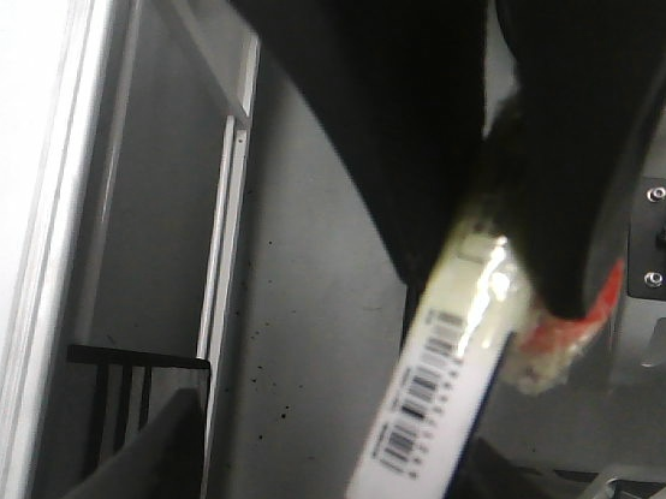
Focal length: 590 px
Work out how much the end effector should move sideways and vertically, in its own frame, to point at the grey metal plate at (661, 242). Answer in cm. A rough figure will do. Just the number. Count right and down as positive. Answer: [+19, +3]
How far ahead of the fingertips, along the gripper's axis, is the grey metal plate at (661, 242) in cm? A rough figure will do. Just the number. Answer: 21
